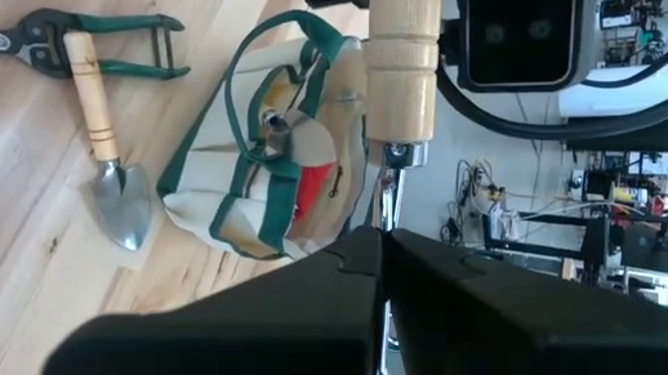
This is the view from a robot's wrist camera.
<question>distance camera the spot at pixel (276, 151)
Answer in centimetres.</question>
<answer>30.1 centimetres</answer>
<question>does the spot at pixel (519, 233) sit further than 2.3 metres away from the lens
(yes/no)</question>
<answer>yes</answer>
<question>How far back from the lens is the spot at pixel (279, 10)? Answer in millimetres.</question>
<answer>468 millimetres</answer>
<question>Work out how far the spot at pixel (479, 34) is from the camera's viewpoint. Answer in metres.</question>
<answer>0.175 metres</answer>
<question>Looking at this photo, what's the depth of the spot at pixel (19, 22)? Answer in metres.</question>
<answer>0.277 metres</answer>
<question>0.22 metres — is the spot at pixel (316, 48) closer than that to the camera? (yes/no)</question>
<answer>no</answer>
